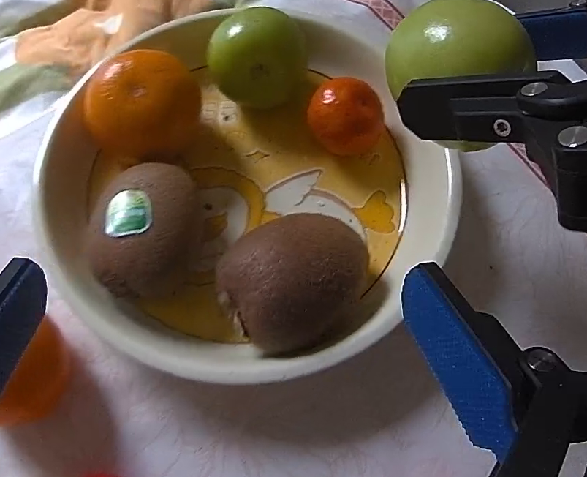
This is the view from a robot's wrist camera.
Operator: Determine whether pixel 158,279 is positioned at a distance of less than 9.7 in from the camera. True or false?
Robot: True.
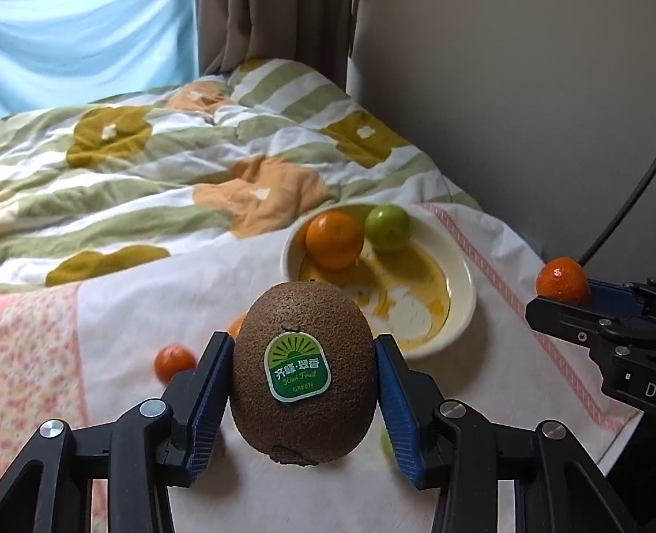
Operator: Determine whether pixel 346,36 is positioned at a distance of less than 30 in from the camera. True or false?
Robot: False.
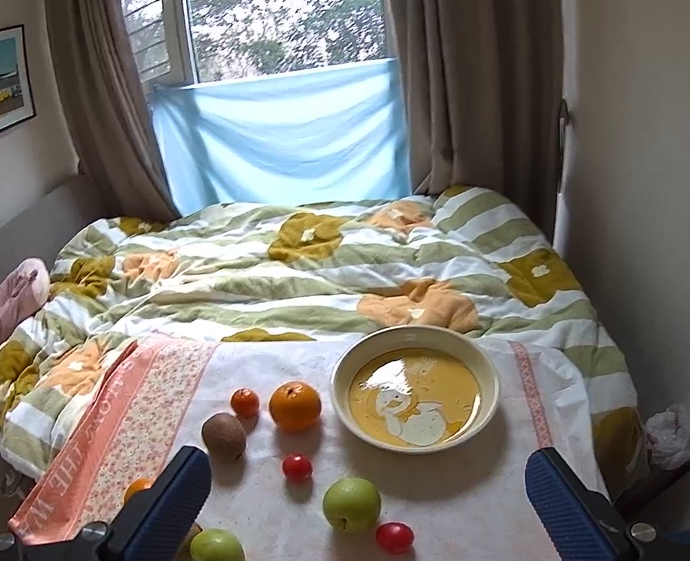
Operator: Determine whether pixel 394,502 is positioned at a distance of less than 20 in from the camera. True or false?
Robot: True.
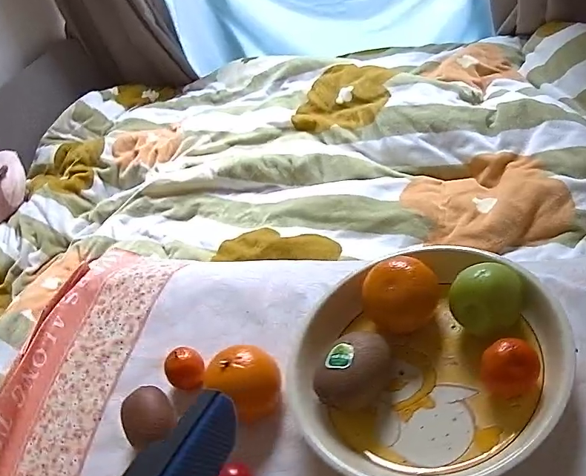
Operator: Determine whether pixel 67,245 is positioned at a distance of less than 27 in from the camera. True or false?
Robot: False.
